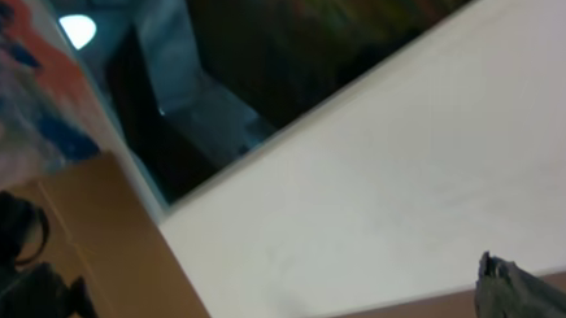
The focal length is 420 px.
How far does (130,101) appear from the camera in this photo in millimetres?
1129

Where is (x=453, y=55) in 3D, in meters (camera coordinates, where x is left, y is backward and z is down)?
(-0.230, -0.576, -0.141)

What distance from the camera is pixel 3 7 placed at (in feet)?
3.680

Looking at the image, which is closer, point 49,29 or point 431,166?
point 431,166

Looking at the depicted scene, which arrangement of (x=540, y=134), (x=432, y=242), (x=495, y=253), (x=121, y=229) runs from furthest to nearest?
(x=121, y=229)
(x=432, y=242)
(x=495, y=253)
(x=540, y=134)

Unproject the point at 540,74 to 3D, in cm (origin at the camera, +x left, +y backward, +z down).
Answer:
(-31.5, -52.6, -10.4)

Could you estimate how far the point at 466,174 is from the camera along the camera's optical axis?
2.047 ft

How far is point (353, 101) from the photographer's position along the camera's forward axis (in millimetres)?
689

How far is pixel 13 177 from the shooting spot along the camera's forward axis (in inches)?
42.71

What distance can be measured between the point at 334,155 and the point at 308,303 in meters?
0.364

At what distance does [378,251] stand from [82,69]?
0.967m

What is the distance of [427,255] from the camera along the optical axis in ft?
2.331

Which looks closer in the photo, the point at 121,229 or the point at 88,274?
the point at 88,274

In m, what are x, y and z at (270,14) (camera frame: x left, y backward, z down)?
(0.023, -0.774, -0.268)

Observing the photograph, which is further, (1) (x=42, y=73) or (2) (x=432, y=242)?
(1) (x=42, y=73)

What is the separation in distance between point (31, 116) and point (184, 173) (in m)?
0.467

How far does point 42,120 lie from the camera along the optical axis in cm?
112.7

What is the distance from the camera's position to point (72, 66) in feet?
3.858

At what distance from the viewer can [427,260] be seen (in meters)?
0.714

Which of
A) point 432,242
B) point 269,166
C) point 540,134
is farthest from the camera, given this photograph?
point 269,166

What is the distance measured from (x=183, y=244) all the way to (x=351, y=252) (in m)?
0.522

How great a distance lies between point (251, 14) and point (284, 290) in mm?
595

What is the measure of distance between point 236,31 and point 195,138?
298 millimetres
